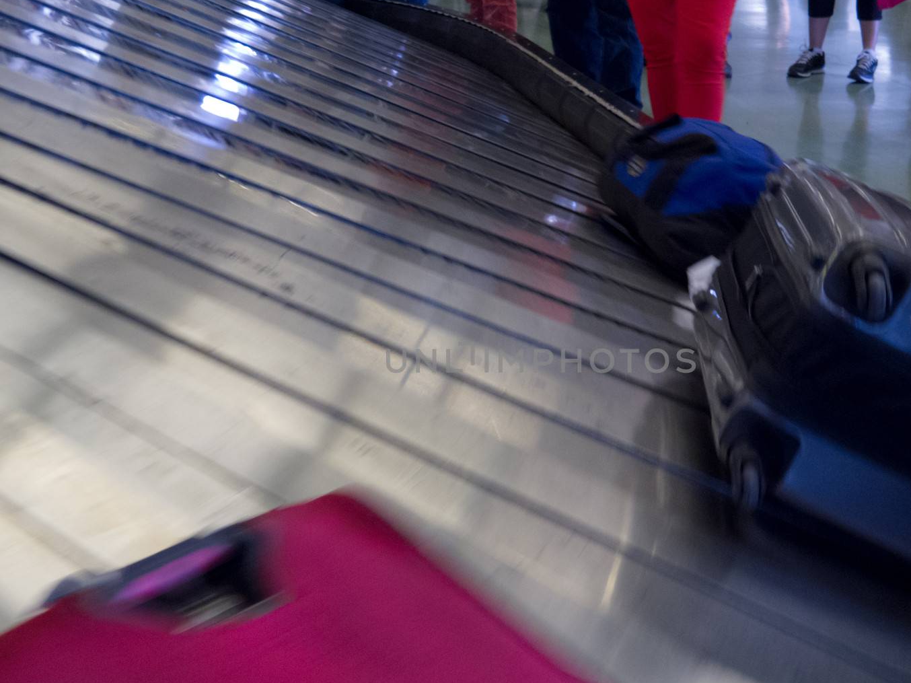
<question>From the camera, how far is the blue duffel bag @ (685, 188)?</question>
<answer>227 centimeters, roughly.</answer>
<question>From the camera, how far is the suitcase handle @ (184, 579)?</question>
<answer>118 centimeters, roughly.</answer>
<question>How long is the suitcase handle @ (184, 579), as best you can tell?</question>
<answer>I'd guess 21 centimeters.</answer>
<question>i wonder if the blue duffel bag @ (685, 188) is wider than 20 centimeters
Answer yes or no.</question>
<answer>Yes</answer>
